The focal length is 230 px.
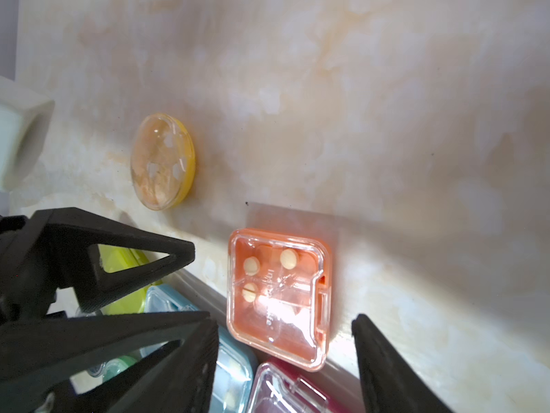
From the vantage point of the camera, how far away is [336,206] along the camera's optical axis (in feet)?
0.46

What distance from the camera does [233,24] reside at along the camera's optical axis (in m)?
0.17

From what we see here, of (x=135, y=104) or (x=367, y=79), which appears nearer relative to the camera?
(x=367, y=79)

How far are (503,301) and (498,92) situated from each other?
0.09 m

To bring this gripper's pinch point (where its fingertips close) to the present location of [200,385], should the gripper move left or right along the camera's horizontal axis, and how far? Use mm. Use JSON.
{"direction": "left", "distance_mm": 31}

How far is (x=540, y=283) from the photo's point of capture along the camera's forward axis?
0.309 feet

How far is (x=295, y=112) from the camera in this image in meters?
0.15

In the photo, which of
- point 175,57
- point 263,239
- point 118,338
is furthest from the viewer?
point 175,57

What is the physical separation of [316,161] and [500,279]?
106 mm

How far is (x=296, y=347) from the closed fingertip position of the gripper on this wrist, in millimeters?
54

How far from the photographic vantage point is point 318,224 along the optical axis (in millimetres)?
146

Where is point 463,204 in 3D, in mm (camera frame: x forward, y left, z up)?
(107, -91, 1)

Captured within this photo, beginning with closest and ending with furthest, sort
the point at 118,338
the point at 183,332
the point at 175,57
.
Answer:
the point at 118,338, the point at 183,332, the point at 175,57

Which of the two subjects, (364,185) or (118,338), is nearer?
(118,338)

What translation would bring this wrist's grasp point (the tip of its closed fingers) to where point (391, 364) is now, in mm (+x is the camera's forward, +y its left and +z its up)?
(-28, -29, 5)

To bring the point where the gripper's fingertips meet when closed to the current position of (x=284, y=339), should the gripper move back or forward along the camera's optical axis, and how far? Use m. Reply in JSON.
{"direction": "forward", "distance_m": 0.049}

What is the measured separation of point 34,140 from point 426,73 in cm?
18.2

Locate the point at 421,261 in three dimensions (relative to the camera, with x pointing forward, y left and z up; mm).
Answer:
(117, -76, -26)

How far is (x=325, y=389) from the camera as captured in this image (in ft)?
0.48

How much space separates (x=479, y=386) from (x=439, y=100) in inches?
5.11

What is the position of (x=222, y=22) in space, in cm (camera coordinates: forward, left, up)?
(18.0, 4.1, 13.4)

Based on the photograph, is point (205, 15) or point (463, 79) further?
point (205, 15)

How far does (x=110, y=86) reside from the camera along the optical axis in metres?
0.27

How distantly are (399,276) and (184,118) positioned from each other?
20.0cm

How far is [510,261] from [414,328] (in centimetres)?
5.3

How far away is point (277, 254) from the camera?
6.03 inches

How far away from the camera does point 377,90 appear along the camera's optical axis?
0.12 m
